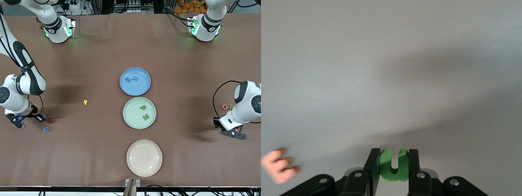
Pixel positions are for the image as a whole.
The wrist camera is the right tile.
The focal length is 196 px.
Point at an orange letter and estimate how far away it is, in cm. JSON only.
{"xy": [278, 166], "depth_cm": 19.0}
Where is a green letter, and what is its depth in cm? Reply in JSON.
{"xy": [393, 176], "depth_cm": 14.5}
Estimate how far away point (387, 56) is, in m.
0.188
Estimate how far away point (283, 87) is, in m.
0.191
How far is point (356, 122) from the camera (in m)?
0.193
